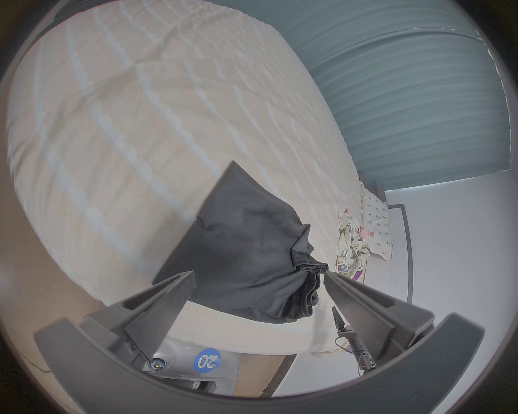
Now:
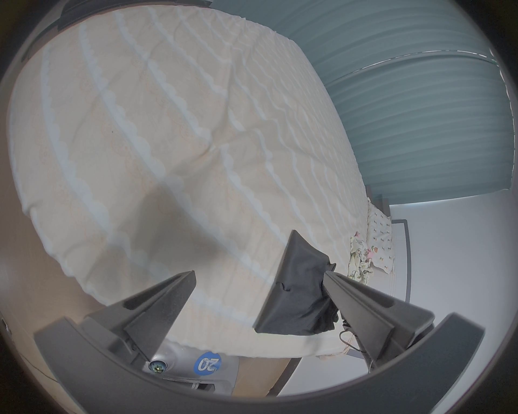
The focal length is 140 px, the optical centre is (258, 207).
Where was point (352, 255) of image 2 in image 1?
[341, 232]
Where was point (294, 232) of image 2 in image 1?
[232, 163]
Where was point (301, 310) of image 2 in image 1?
[246, 275]
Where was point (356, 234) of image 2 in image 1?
[346, 210]
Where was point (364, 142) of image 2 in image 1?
[353, 124]
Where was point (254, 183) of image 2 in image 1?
[175, 102]
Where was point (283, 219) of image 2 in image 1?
[215, 146]
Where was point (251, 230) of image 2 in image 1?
[160, 143]
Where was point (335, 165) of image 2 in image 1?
[310, 127]
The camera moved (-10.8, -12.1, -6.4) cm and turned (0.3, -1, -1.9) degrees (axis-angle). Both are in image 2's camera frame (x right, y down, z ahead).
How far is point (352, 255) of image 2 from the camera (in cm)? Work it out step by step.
Match in image 1: (341, 232)
Lens distortion: too large to triangulate
Depth ~ 62.0 cm
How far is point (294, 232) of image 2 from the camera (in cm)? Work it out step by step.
Match in image 1: (232, 163)
Lens distortion: small
With the camera's turn undone = (232, 163) rotated by (-0.3, 1, 1.9) degrees = (236, 163)
Shift in y = 163 - 232 = -69 px
Pixels from centre = 163 - 207 = -44 px
Depth = (focal length * move down - pixels from centre * move ahead) / shift = (140 * (-12.1) - (-44) * (-6.4)) / (-69) = (-1694 - 281.6) / (-69) = -1975.6 / (-69) = 28.6 cm
